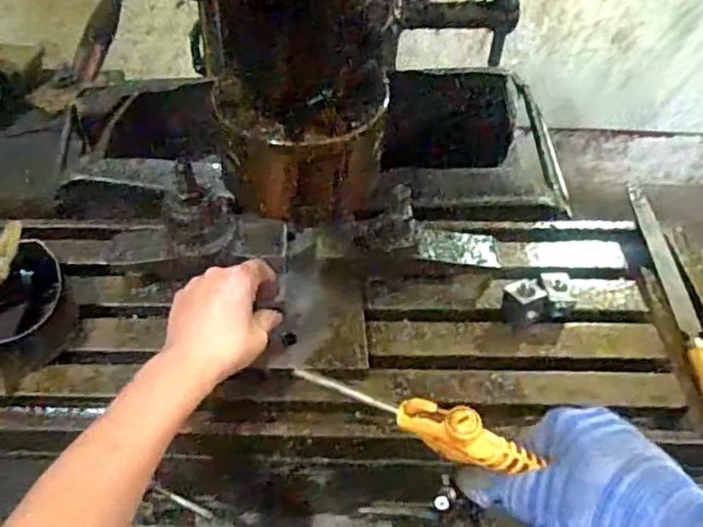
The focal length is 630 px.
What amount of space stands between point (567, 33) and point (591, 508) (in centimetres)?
159.8

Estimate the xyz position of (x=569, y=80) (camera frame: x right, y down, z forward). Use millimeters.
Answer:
(574, -491, 1784)

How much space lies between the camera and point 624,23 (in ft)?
5.53

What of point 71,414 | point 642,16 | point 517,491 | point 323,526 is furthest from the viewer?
point 642,16

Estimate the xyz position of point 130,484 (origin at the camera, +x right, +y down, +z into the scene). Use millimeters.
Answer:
(-128, 129, 352)

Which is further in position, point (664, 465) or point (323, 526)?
point (323, 526)

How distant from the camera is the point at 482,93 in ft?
2.56

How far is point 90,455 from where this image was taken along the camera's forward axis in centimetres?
33.6

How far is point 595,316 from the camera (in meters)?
0.59

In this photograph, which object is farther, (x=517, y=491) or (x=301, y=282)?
(x=301, y=282)

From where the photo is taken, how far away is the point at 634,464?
0.35 metres

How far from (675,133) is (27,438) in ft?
6.33

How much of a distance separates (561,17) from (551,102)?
0.769ft

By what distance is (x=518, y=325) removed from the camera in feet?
1.88

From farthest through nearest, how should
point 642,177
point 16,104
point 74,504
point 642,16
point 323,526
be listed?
point 642,177 > point 642,16 > point 16,104 > point 323,526 > point 74,504

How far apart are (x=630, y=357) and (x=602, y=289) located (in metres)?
0.07

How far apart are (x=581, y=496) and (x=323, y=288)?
277 mm

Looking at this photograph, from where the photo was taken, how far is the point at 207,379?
1.371 ft

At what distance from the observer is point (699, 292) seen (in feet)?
2.05

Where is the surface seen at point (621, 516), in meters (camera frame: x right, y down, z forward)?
(0.132, 0.126, 0.331)

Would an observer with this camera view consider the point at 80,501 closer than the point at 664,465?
Yes

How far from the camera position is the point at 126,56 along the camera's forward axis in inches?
67.12

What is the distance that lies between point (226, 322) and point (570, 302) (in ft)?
1.02
